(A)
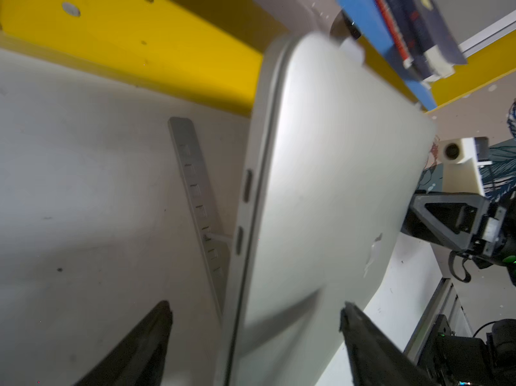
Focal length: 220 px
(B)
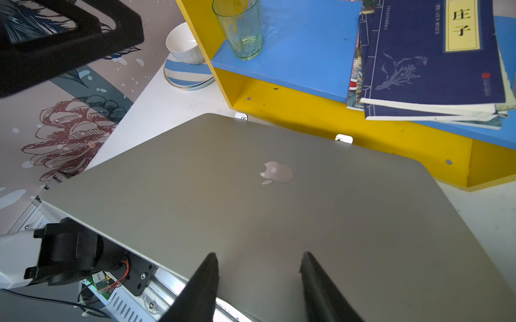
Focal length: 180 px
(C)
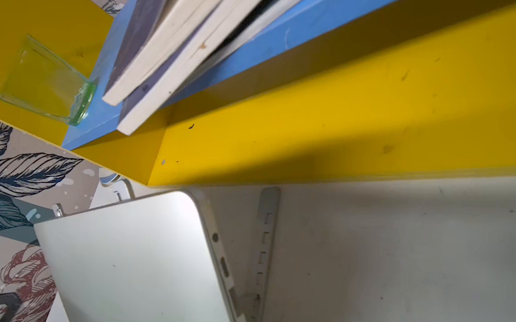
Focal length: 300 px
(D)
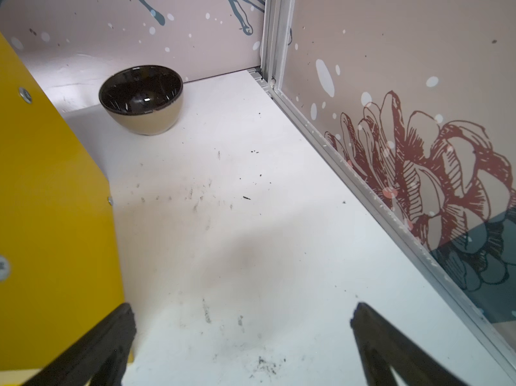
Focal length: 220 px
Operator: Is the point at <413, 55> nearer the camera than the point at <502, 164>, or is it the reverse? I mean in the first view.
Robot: Should be the point at <413, 55>.
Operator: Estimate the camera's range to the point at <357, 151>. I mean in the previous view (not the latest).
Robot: Approximately 24.0 centimetres.
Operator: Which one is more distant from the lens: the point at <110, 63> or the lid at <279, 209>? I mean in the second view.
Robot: That's the point at <110, 63>.
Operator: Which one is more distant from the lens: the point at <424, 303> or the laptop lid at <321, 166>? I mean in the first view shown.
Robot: The point at <424, 303> is the more distant one.
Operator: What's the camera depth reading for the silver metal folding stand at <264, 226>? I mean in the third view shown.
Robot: Its depth is about 27.9 centimetres.
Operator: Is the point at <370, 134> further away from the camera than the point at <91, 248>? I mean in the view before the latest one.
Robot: Yes.
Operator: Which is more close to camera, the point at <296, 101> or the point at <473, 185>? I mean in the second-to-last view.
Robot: The point at <473, 185>, by the look of it.
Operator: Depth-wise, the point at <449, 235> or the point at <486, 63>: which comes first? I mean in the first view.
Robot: The closer one is the point at <449, 235>.
